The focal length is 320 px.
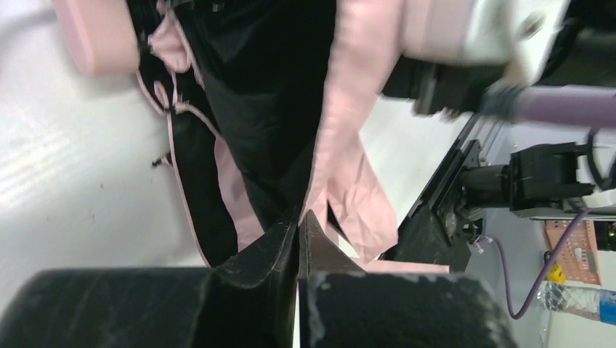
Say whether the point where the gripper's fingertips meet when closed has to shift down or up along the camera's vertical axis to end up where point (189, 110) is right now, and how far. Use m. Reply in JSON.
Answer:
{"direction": "up", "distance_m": 0.058}

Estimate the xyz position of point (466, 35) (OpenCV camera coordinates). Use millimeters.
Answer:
(43, -40, 87)

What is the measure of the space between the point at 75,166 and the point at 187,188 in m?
0.059

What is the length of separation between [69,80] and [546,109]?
0.715ft

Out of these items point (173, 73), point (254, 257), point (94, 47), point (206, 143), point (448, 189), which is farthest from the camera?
point (448, 189)

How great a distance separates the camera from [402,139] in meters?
0.387

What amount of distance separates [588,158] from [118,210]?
1.485 feet

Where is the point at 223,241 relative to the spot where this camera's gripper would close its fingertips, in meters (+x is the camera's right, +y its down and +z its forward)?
(-0.053, 0.025, 0.056)

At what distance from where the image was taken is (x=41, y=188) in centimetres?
15.9

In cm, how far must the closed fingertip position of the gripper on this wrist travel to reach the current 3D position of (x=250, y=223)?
6.8

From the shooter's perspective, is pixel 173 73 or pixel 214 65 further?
pixel 173 73

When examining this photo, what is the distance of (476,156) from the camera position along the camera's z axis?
1.725 ft

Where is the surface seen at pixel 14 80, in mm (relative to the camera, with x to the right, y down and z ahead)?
(-148, -48, 156)

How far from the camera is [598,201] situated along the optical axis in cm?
34.2

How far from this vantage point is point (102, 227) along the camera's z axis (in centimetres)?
17.4

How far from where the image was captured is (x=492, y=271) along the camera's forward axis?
0.543 m

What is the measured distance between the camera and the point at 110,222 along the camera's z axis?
0.177 meters

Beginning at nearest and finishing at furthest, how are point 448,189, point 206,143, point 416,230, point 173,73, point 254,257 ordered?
point 254,257, point 173,73, point 206,143, point 416,230, point 448,189

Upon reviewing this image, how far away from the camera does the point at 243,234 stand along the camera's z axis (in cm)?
20.9

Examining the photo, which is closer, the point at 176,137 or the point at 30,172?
the point at 30,172

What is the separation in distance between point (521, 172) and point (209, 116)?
0.382 metres

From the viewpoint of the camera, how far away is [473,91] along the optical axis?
9.8 centimetres

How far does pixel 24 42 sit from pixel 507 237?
715 mm

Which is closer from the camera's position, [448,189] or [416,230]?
[416,230]

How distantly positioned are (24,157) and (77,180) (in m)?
0.024

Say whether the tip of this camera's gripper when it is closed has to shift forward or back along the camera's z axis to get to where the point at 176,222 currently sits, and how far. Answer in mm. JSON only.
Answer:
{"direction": "forward", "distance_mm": 52}

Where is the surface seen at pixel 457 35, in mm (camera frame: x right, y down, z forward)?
(41, -41, 89)
